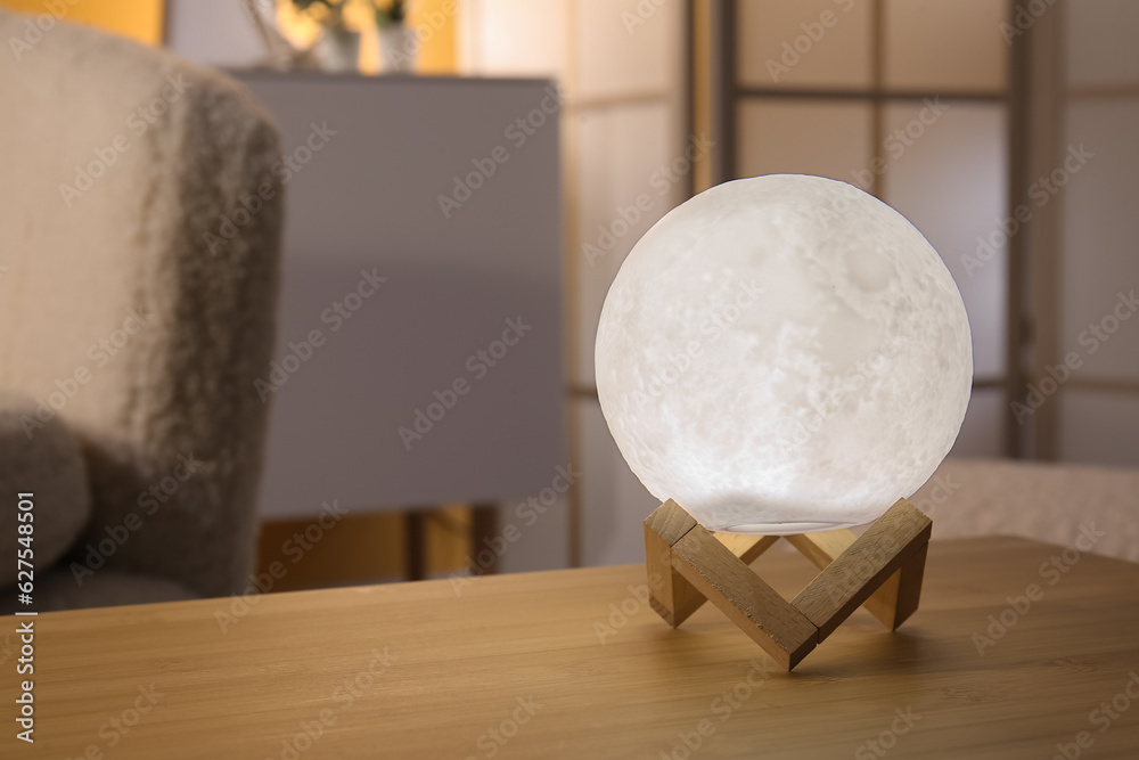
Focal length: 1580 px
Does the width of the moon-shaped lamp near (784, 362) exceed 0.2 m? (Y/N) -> N
